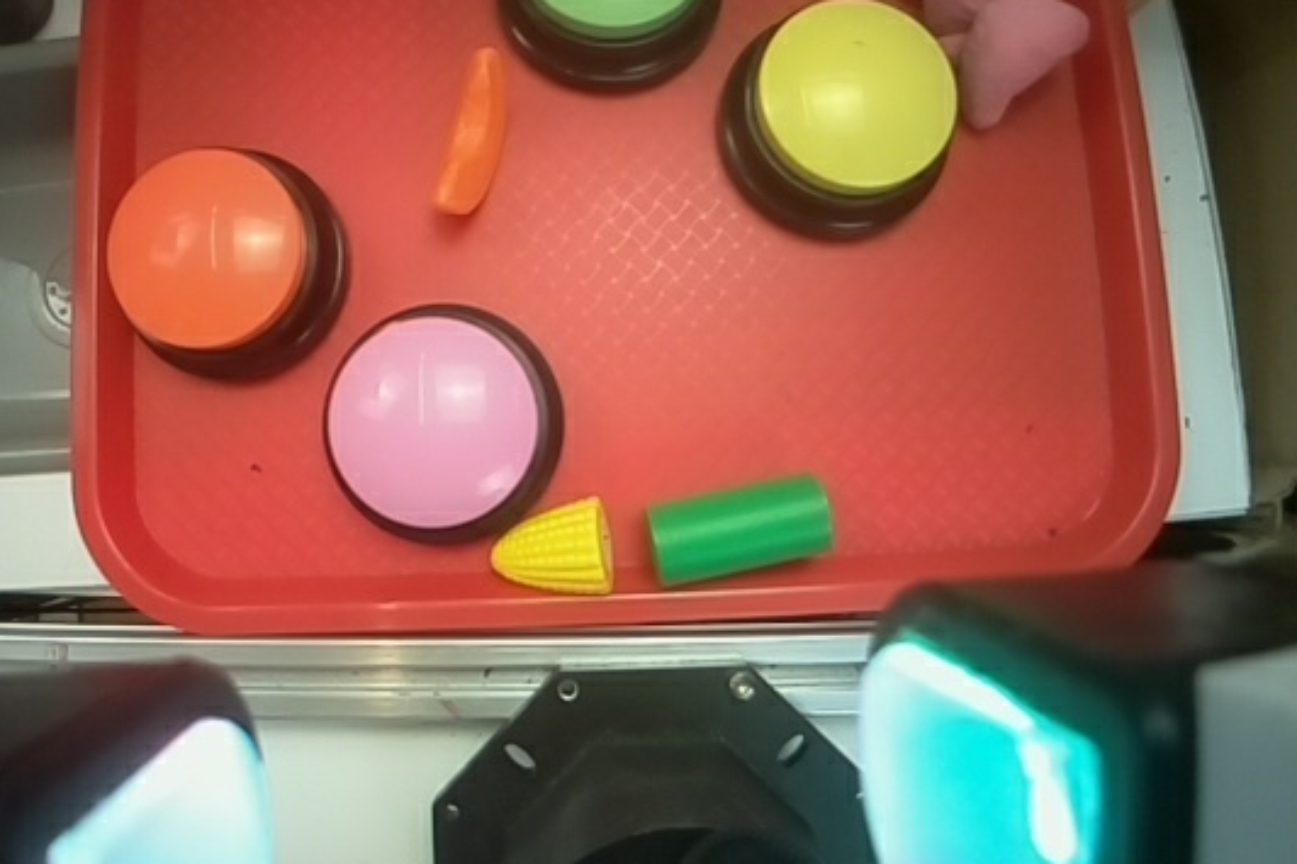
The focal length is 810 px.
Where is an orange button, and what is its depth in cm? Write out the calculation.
Pixel: (205, 254)
Edges: (208, 149), (208, 349)
Span in pixels = 349 - 149 = 200 px
Real span ≈ 7.3 cm
Depth = focal length * real span / span in pixels = 810 * 7.3 / 200 = 29.6 cm
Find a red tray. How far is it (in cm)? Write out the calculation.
Pixel: (962, 366)
Edges: (78, 251), (1152, 210)
Span in pixels = sqrt((1152 - 78)^2 + (251 - 210)^2) = 1075 px
Real span ≈ 42.2 cm
Depth = focal length * real span / span in pixels = 810 * 42.2 / 1075 = 31.8 cm
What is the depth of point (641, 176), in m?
0.314
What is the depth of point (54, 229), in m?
0.346
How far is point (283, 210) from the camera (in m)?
0.284
